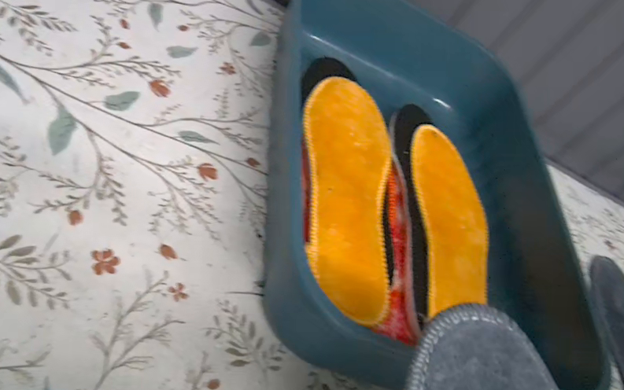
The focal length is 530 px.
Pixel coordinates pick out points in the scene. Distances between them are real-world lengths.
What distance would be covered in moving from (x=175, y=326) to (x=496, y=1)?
0.460m

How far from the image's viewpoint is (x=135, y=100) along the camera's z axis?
37.3 cm

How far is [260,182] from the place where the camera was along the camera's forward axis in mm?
388

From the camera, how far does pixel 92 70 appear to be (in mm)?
368

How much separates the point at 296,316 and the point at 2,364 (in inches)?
5.78

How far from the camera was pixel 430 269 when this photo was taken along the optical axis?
0.379 meters

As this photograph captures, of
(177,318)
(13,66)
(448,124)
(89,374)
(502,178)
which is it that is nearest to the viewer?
(89,374)

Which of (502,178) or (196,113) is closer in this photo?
(196,113)

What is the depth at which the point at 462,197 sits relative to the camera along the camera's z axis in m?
0.452

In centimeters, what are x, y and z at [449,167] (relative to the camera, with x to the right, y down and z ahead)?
(11.6, -1.9, 46.9)

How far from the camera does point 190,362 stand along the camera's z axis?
0.281 meters

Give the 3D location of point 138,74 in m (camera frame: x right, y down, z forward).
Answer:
(-0.128, -0.081, 0.389)

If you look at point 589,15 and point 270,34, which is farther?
point 589,15

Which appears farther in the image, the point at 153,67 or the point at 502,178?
the point at 502,178

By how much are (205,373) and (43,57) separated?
0.226 m

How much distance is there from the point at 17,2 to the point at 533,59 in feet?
1.658

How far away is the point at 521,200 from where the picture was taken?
470 mm

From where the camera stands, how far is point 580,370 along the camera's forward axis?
1.186 ft

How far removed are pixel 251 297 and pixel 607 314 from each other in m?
0.378

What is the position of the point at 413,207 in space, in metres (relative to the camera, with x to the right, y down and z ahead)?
(0.075, 0.011, 0.407)

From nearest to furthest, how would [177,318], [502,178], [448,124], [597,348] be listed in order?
[177,318] < [597,348] < [502,178] < [448,124]

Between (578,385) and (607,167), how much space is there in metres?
0.423

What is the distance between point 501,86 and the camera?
1.765 ft
